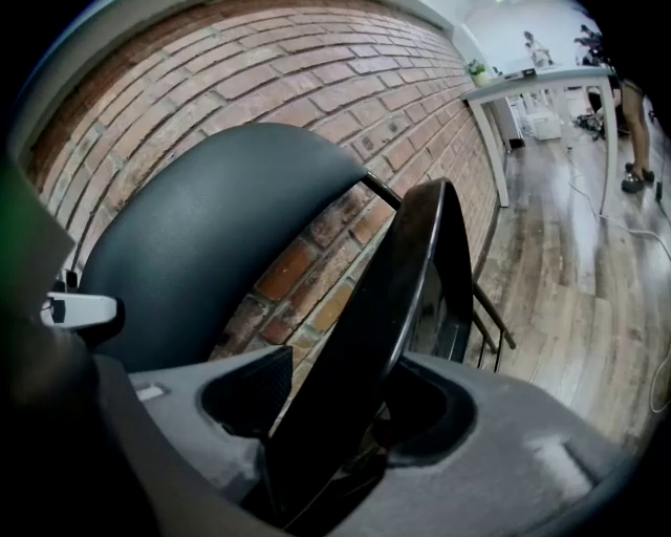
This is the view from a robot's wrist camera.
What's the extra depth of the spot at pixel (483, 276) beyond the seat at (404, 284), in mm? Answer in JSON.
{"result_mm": 553}
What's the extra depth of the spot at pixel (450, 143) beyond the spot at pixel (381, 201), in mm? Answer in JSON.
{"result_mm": 97}
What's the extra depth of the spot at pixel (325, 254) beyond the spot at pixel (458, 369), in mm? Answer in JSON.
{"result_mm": 218}
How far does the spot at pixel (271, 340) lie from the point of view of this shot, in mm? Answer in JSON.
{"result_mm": 259}
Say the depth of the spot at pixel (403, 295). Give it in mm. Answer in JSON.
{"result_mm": 95}
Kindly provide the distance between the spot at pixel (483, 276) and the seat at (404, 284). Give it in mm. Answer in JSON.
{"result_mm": 901}
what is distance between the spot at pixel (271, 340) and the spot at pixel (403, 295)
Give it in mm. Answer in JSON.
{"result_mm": 254}
